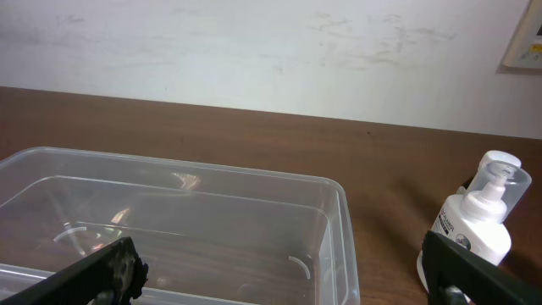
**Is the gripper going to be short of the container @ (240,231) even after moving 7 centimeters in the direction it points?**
Yes

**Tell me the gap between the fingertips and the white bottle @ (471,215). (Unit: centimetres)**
20.8 centimeters

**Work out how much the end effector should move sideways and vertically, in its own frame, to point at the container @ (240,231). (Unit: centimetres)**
3.2 centimeters left / 13.4 centimeters down

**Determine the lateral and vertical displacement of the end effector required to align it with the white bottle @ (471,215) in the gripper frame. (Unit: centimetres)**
16.4 centimeters right / 6.8 centimeters down

